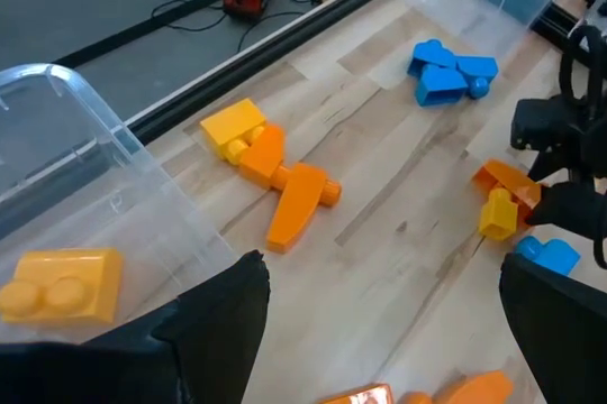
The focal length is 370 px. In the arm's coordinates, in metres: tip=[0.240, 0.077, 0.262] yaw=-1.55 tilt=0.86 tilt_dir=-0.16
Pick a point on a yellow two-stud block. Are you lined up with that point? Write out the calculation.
Yellow two-stud block: pixel (59, 279)
Going straight down, the gripper lands at: (307, 357)
Error right in the picture ≈ -0.207 m
Error up in the picture ≈ 0.048 m
Picture right, in the arm's axes = (cos(yaw), sin(yaw)) = (cos(-1.55), sin(-1.55)) = (0.021, -1.000)
Picture up, in the arm's axes = (-sin(yaw), cos(yaw)) = (1.000, 0.021)
Move = error right × picture right + error up × picture up = -0.207 × (0.021, -1.000) + 0.048 × (1.000, 0.021) = (0.044, 0.208) m
New position = tip + move = (0.240, 0.077) + (0.044, 0.208) = (0.284, 0.285) m
Length of the move = √(0.044² + 0.208²) = 0.213 m
Lined up (within 0.02 m)? 0.213 ≥ 0.02, so no
